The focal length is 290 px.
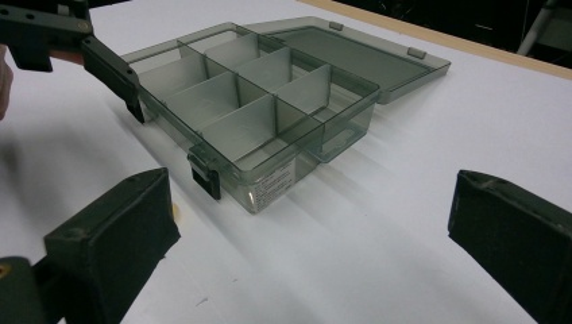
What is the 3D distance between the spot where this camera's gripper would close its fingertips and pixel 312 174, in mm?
100

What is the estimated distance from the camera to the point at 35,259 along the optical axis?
168mm

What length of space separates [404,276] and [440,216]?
51 mm

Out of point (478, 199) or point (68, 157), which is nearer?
point (478, 199)

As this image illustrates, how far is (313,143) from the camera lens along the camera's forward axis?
182mm

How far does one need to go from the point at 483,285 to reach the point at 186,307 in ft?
0.511

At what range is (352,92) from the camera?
0.239m

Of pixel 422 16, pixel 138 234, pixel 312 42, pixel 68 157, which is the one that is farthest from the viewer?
pixel 422 16

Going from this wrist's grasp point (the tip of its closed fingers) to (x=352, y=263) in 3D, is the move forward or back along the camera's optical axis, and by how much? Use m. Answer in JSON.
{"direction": "forward", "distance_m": 0.051}

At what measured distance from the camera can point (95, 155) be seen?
0.756ft

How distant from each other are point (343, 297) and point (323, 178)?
82 mm

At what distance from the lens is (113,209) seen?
0.207 ft

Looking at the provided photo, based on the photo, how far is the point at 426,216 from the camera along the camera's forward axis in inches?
7.27

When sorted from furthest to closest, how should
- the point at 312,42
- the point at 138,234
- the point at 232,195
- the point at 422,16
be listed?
the point at 422,16 > the point at 312,42 > the point at 232,195 > the point at 138,234

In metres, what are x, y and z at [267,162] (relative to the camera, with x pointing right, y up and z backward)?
(-0.010, -0.001, -0.162)

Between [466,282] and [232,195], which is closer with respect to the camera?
[466,282]

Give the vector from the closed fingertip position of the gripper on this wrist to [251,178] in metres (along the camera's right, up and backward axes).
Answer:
(-0.027, -0.003, -0.048)

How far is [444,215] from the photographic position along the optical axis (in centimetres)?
18.6

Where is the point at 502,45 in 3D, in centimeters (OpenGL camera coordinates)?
(123.9, 66.3, -166.0)

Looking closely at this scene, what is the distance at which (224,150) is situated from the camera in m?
0.205

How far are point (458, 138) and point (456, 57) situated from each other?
15.5cm

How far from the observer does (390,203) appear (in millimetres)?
193

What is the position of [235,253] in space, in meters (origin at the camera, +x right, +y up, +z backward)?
(-0.029, -0.053, -0.170)

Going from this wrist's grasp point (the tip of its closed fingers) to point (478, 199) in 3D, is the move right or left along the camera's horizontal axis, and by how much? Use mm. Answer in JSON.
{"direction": "right", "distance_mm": 43}

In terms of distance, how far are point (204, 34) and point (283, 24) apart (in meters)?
0.154

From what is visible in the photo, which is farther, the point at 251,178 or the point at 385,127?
the point at 385,127

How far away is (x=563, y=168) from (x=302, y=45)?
283 millimetres
